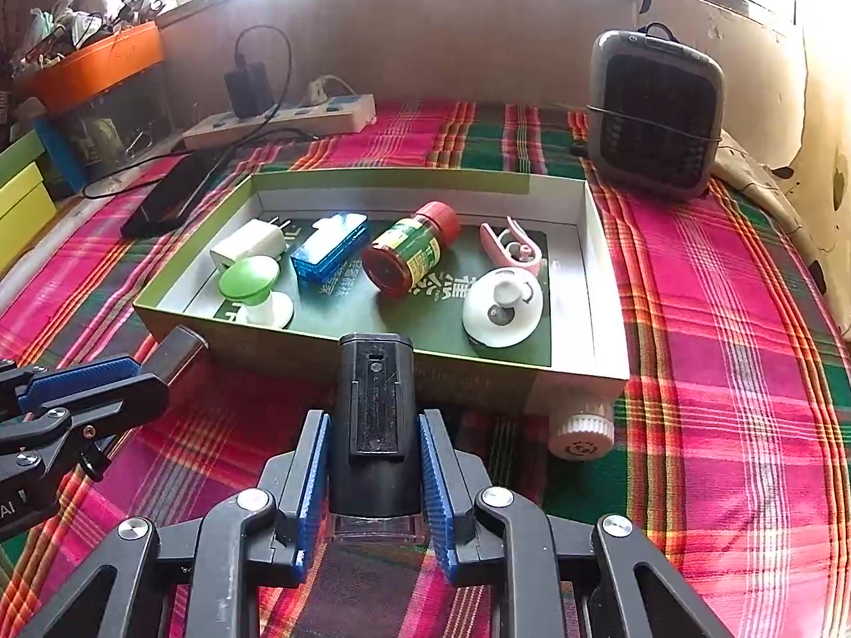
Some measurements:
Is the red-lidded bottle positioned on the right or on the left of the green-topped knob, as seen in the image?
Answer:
right
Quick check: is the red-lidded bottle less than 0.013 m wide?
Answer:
no
